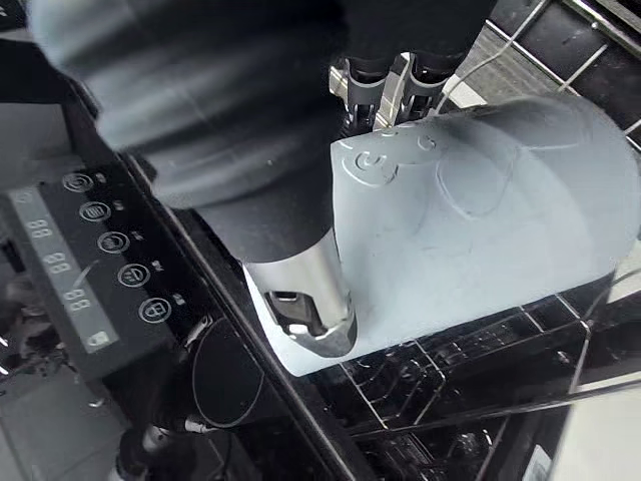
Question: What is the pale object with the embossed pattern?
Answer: A cup or similar container

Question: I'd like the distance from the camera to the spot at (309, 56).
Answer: 1.8 inches

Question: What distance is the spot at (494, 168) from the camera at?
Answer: 3.8 inches

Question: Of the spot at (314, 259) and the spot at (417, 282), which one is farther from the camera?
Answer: the spot at (417, 282)

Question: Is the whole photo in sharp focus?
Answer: No, the dark ribbed part in the foreground is blurry.

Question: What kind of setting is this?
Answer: It looks like an open appliance with wire racks, possibly a dishwasher or disinfecting cabinet.

